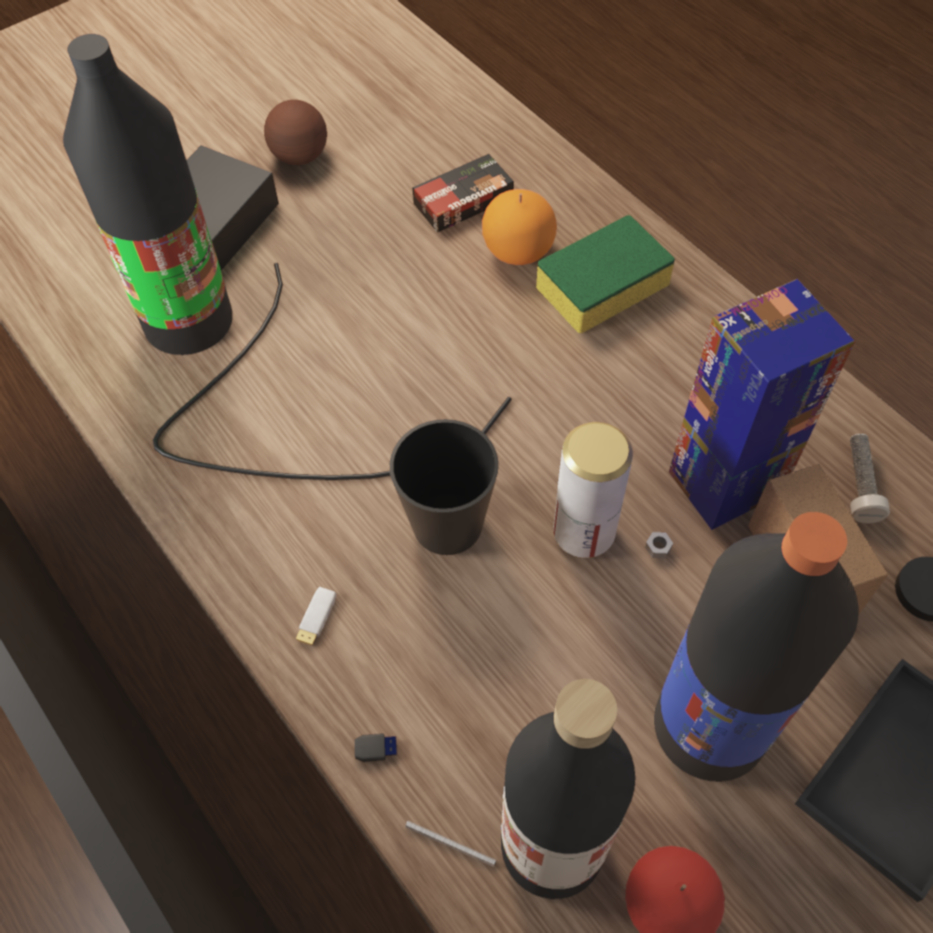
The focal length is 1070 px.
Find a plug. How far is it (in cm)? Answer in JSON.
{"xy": [316, 616], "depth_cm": 87.3}
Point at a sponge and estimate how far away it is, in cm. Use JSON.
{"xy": [605, 273], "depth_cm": 102.1}
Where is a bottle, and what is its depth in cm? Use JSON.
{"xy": [565, 793], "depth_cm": 58.3}
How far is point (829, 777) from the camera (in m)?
0.804
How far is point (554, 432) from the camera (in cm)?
97.2
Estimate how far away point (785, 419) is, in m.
0.802
